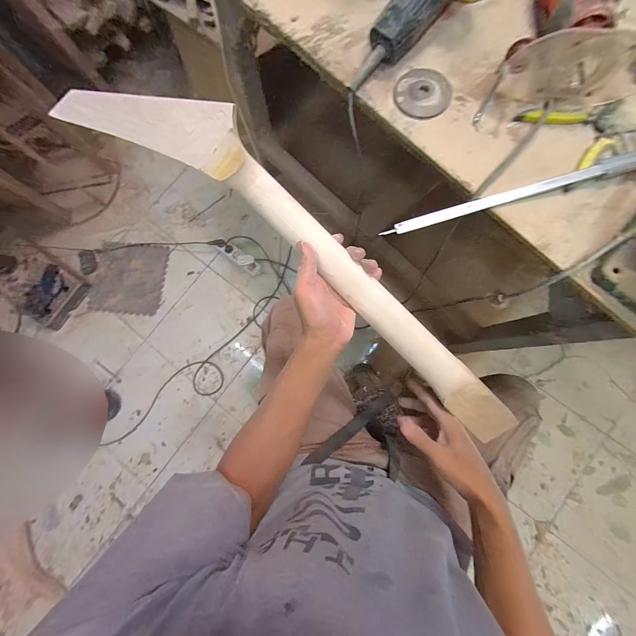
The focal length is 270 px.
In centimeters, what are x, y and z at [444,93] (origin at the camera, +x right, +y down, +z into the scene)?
(19.7, -35.0, 42.5)

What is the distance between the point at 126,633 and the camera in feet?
0.49

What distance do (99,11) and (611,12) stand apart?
1.62 m

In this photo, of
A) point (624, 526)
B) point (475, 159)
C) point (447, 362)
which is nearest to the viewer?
point (447, 362)

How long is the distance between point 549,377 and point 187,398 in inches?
53.88

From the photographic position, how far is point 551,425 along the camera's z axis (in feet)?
3.18

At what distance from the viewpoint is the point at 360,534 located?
281 mm

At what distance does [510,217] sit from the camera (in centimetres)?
39.5

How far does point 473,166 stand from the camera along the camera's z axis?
16.24 inches

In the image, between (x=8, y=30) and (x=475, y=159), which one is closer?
(x=475, y=159)

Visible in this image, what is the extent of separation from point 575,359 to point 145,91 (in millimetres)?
2166

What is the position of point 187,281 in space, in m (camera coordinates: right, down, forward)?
(-0.552, -0.155, 1.152)

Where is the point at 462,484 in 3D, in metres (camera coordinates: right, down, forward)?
(0.182, 0.210, 0.344)

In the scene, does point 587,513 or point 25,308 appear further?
point 25,308

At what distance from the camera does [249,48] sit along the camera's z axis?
2.315 ft

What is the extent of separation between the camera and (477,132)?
0.42m

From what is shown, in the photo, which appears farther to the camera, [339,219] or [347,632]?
[339,219]

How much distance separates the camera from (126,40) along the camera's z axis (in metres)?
1.16

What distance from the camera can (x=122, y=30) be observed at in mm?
1131

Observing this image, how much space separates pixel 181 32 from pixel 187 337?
1318mm

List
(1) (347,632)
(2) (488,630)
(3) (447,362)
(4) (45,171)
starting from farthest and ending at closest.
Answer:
(4) (45,171), (3) (447,362), (2) (488,630), (1) (347,632)

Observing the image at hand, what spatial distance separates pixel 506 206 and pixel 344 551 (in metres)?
0.47

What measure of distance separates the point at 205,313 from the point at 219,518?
957mm
